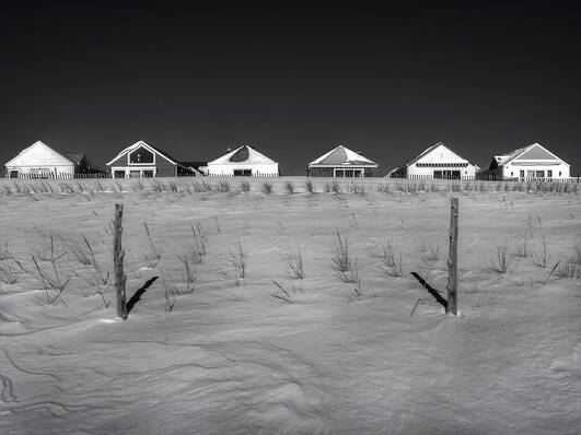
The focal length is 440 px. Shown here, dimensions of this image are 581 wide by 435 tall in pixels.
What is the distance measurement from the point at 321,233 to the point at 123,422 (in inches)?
243

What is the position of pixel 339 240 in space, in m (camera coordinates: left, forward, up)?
(-0.85, 7.68, -0.41)

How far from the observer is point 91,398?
3.28 metres

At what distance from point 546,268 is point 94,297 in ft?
19.7

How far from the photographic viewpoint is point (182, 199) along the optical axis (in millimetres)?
13982

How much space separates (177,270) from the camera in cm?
665

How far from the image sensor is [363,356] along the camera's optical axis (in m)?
3.80

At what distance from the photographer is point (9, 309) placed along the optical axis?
17.0ft

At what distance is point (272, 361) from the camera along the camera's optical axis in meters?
3.71

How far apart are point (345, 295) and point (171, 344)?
2180 millimetres

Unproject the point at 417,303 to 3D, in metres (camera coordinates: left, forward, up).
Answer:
(-1.44, 5.05, -0.98)

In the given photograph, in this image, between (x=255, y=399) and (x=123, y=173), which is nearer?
(x=255, y=399)

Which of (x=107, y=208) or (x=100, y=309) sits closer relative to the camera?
(x=100, y=309)

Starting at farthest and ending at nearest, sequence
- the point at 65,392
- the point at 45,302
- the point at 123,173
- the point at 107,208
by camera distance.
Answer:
the point at 123,173, the point at 107,208, the point at 45,302, the point at 65,392

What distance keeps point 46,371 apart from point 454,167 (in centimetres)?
5267

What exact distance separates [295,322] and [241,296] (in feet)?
3.63

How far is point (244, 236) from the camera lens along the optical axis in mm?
8613

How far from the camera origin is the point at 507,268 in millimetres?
6110

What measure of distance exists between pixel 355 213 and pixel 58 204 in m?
8.65

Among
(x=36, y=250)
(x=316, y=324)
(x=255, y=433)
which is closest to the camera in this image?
(x=255, y=433)

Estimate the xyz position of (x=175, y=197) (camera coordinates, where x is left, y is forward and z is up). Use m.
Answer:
(3.75, 14.53, 0.66)

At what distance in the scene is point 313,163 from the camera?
51.2 metres

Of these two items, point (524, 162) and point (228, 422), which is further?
point (524, 162)
